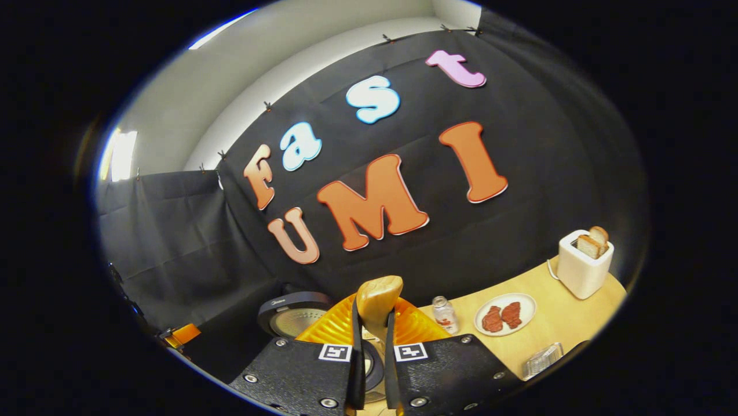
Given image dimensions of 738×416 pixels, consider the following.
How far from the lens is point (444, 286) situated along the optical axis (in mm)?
641

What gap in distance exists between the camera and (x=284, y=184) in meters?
0.811

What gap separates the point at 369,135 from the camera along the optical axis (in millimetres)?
637

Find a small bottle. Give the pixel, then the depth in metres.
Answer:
(445, 315), 0.389 metres

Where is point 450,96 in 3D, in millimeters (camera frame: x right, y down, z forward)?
(287, -453, 504)

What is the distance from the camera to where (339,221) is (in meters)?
0.741

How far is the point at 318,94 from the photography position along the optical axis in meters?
0.678

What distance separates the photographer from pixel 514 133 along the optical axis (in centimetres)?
44.9

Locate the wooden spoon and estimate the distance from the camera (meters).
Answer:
(377, 304), 0.104 meters

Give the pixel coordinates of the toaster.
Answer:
(583, 263)

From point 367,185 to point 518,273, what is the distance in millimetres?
737

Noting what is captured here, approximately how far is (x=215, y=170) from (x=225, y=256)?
0.727 metres

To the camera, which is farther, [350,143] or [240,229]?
[240,229]

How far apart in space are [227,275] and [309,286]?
501 mm

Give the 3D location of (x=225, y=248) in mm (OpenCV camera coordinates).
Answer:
(-832, 260, 816)

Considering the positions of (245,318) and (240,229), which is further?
(240,229)

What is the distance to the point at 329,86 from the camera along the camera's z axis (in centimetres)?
65.3

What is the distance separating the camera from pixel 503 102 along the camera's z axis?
1.425ft

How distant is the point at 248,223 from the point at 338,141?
2.603ft

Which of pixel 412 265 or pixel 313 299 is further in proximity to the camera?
pixel 412 265

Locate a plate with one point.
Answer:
(522, 300)
